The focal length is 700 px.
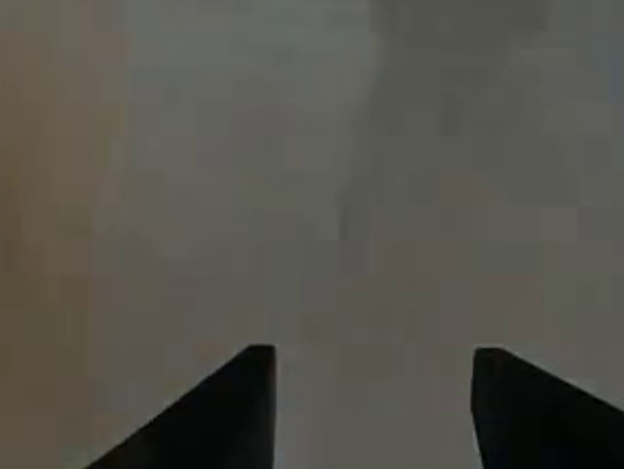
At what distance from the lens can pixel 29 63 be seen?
0.550ft

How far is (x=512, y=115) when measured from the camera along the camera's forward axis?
0.165 m

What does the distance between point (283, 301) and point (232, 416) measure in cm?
8.9

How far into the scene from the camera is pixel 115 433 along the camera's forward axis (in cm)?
16.9

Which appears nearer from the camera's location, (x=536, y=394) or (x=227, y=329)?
(x=536, y=394)

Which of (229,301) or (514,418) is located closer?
(514,418)

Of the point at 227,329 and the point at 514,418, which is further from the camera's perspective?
the point at 227,329

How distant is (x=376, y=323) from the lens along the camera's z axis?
0.549 feet

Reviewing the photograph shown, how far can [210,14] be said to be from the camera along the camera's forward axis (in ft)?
0.544

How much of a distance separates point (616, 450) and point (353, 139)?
0.354 feet

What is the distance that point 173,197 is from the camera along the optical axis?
0.168 m

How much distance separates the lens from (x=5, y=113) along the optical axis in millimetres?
168

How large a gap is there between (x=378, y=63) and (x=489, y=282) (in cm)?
5.8

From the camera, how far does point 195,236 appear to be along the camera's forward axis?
0.168 metres

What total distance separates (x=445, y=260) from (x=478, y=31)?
54mm

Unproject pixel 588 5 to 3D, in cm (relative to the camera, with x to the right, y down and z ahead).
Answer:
(6.4, -5.3, 16.3)

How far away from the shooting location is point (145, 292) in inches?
6.64

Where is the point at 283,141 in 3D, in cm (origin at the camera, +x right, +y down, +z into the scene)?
(-0.7, -2.2, 16.7)

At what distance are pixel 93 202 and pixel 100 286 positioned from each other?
0.067ft

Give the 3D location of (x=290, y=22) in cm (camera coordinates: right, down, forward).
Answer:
(-0.5, -5.0, 16.5)
